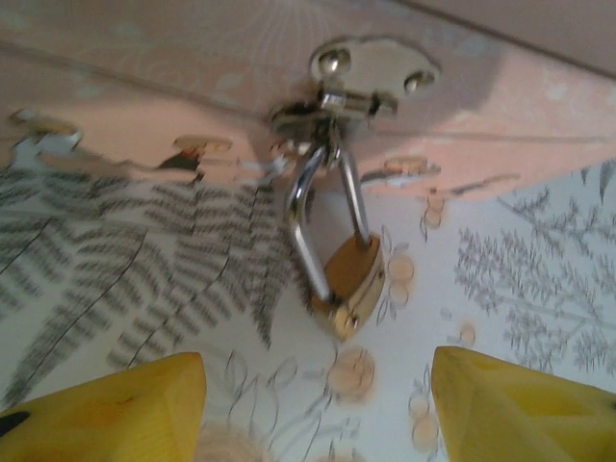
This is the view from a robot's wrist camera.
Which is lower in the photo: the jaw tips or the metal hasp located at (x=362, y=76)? the jaw tips
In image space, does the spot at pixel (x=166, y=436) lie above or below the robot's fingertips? below
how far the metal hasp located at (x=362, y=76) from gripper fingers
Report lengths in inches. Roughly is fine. 3 in
